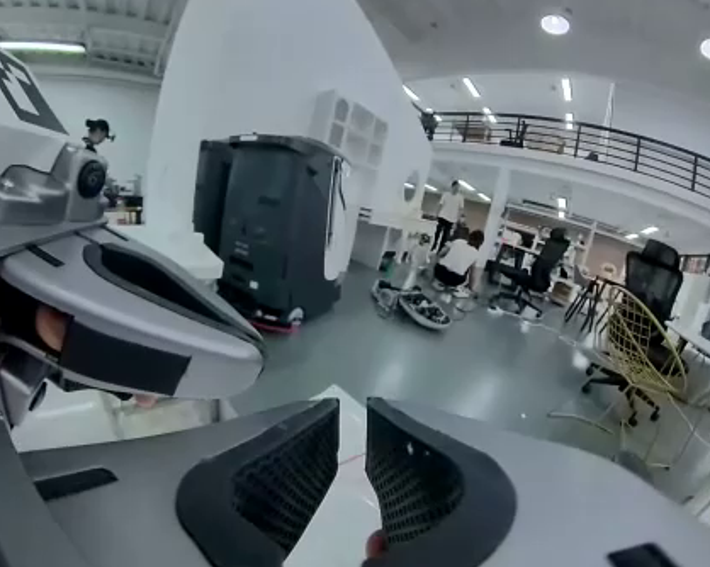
depth to pixel column 566, row 189 = 14 feet
camera-to-pixel column 211, row 133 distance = 5 feet
pixel column 566, row 189 → pixel column 479, row 104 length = 11 feet
pixel column 298, row 78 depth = 7 feet
pixel column 569, row 372 ↔ pixel column 291, row 70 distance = 11 feet
pixel column 367, row 243 range from camera = 10 feet
